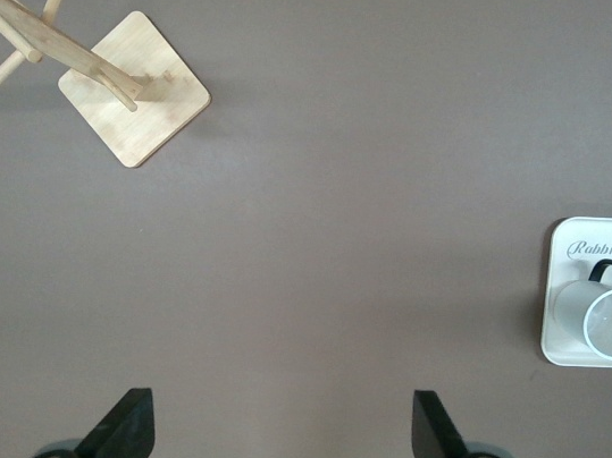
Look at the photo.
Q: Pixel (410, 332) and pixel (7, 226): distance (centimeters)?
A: about 62.3cm
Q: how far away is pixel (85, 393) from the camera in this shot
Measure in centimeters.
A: about 67.2cm
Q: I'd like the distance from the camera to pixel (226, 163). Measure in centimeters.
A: about 64.1cm
